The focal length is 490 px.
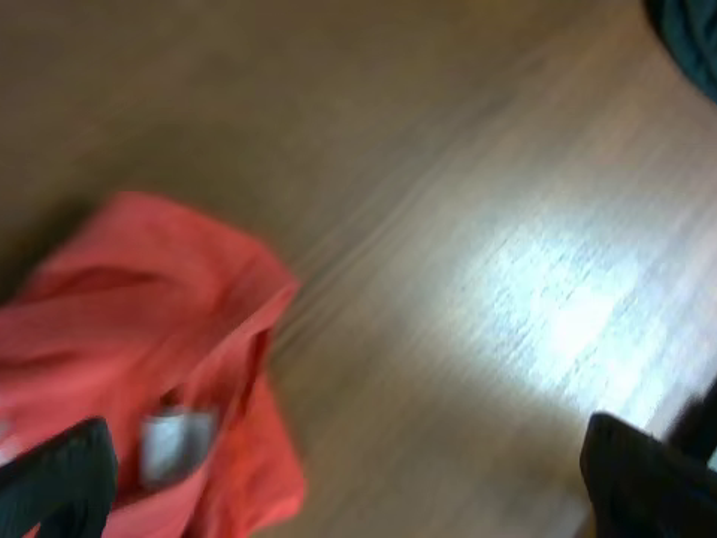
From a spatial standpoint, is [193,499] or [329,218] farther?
[329,218]

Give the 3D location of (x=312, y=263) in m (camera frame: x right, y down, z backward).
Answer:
(-0.032, -0.004, -0.334)

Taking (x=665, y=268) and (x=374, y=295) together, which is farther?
(x=665, y=268)

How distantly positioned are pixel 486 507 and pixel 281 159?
0.974 ft

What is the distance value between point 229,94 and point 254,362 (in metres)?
0.176

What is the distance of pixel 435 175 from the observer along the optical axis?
0.361 m

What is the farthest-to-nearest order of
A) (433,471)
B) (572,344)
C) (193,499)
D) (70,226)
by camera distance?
1. (572,344)
2. (433,471)
3. (70,226)
4. (193,499)

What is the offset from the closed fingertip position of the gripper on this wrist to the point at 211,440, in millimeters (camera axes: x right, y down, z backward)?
(-77, 57, -162)

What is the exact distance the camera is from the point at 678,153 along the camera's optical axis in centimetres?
42.7

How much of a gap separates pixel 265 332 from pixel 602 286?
0.281 meters

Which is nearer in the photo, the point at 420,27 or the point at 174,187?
the point at 174,187

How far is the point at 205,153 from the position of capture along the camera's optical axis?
1.036 feet

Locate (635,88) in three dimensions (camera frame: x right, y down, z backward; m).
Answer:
(0.237, -0.155, -0.416)

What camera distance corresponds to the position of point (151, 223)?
26.6 cm

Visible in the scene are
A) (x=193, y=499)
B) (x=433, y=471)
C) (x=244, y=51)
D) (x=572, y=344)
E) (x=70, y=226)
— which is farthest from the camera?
(x=572, y=344)

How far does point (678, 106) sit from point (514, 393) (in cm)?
29.5

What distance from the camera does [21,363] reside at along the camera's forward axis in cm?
23.7

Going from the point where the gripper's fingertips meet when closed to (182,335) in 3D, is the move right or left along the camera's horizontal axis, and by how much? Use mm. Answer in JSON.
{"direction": "left", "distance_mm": 93}

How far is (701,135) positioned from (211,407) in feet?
1.535

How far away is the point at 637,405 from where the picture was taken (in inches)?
16.00

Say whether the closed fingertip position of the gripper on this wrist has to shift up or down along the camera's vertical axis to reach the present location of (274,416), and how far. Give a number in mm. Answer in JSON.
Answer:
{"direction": "down", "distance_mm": 61}

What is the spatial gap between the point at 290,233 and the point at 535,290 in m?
0.196

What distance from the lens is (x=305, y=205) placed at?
333 millimetres

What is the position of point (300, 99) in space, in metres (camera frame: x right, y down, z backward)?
(-0.040, -0.117, -0.334)

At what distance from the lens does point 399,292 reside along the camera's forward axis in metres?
0.350

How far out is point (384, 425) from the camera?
1.130 feet

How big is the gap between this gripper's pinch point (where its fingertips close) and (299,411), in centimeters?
24.4
